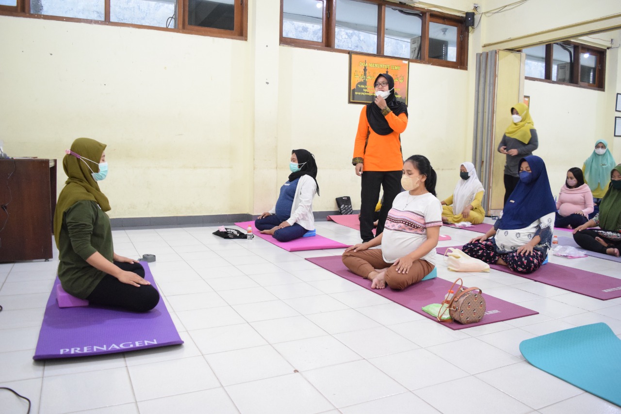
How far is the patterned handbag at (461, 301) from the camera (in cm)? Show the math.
Endpoints: (445, 295), (484, 316)
True size ≈ 24.3 cm
Size in pixels = √((484 - 445)² + (316 - 295)²) = 44 px
Focal length ≈ 500 px
Depth = focal length × true size / size in pixels = 500 × 24.3 / 44 = 276.1 cm
